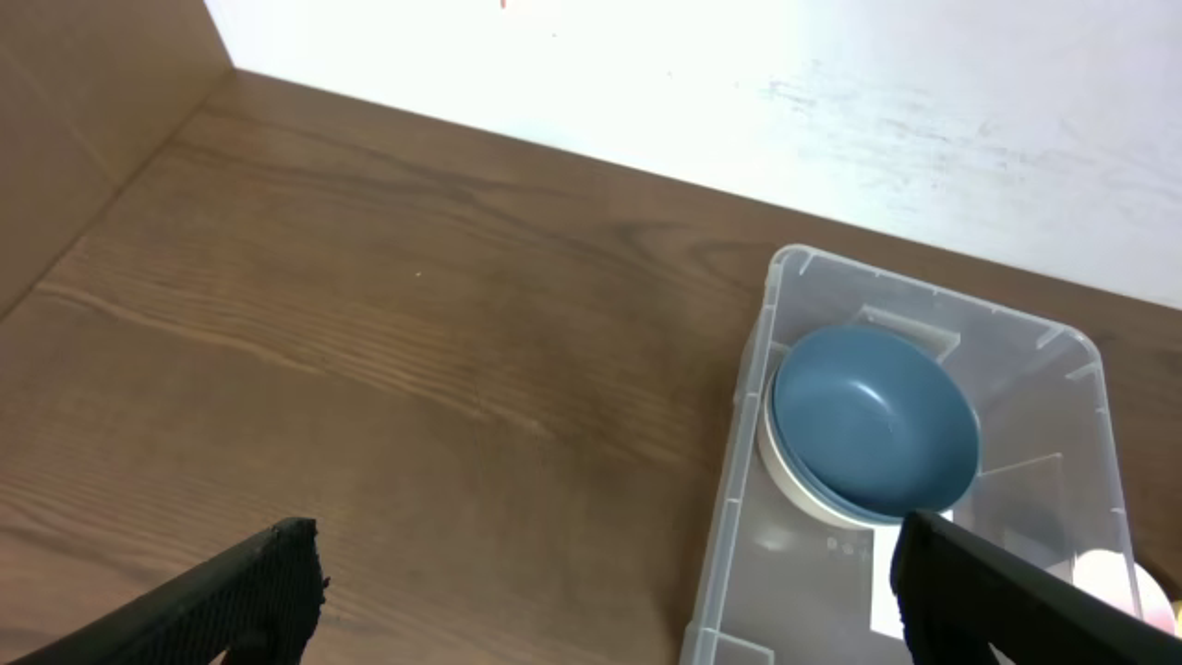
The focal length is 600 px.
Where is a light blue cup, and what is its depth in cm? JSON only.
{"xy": [872, 433], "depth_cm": 52.7}
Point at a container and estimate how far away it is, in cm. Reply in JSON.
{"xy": [795, 588], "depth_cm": 49.2}
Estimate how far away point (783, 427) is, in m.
0.514
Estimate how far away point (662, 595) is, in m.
0.483
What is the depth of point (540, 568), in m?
0.483
